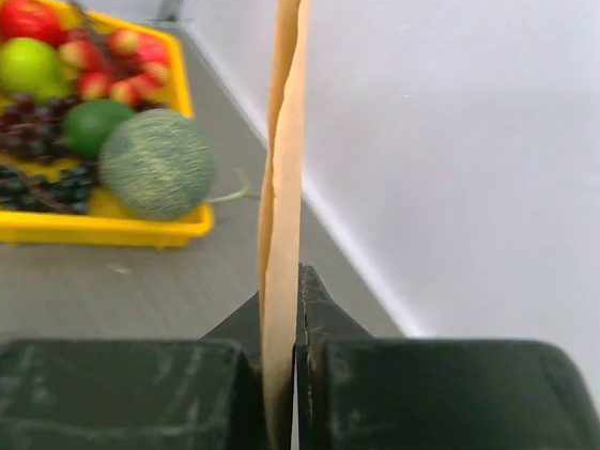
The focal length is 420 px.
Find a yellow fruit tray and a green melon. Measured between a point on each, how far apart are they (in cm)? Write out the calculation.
Yellow fruit tray: at (108, 223), depth ≈ 42.6 cm
Green melon: at (157, 159), depth ≈ 40.4 cm
Gap in the image plane ≈ 8.5 cm
Depth gap = 42.6 − 40.4 = 2.2 cm
Total distance = √(gap in the image plane² + depth gap²) = √(8.5² + 2.2²) = 8.8 cm
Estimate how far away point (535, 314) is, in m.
0.538
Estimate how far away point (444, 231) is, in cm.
58.9
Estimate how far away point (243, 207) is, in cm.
62.1
